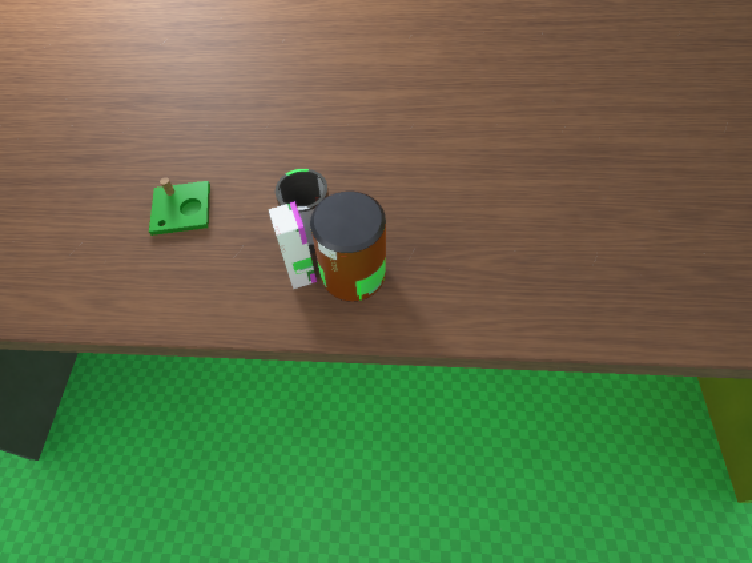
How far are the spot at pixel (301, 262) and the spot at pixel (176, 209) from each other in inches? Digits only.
8.2
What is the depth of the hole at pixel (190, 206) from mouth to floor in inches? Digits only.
0.3
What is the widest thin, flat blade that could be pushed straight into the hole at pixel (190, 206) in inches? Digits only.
1.1
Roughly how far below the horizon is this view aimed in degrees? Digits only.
61
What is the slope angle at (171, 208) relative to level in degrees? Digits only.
0
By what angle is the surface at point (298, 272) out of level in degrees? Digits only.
90
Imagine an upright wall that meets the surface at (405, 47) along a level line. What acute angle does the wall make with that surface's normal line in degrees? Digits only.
0
